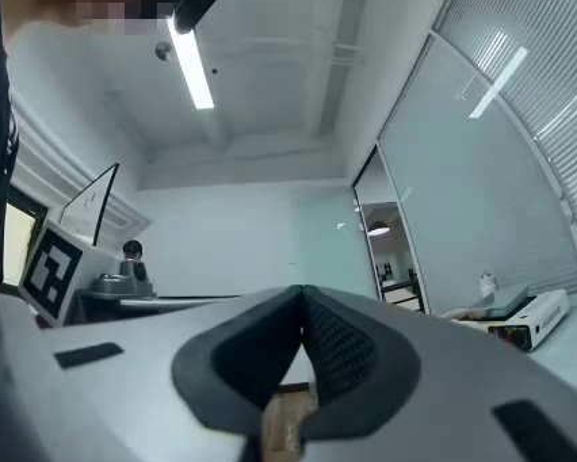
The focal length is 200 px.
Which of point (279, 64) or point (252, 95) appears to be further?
point (252, 95)

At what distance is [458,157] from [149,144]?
3977 mm

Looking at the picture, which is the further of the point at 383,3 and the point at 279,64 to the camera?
the point at 279,64

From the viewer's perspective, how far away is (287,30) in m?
1.56

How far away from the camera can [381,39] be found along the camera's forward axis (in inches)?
48.80

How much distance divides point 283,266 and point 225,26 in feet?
9.11

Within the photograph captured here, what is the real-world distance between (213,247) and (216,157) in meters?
1.38

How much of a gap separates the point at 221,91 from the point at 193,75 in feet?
3.09

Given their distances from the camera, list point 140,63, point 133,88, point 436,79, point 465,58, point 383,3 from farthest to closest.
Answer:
point 133,88, point 140,63, point 383,3, point 436,79, point 465,58

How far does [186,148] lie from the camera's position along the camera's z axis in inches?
117.66

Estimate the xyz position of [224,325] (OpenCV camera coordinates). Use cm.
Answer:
(-2.2, 3.4, 7.0)

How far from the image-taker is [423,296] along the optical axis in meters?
1.42

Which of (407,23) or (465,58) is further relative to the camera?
(407,23)

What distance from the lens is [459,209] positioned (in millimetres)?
973

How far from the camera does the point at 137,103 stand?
2.12 m

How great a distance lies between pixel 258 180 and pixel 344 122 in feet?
4.91

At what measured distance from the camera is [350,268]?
242.5cm

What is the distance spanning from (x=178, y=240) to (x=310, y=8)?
3162mm

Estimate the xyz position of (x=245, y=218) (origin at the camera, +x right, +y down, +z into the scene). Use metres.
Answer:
(-0.549, -0.148, 2.623)

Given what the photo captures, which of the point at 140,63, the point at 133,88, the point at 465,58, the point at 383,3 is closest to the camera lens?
the point at 465,58

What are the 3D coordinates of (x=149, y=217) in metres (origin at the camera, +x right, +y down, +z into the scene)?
(-1.950, -0.122, 2.620)

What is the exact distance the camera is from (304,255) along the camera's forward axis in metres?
2.48

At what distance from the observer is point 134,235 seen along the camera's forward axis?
2.63m
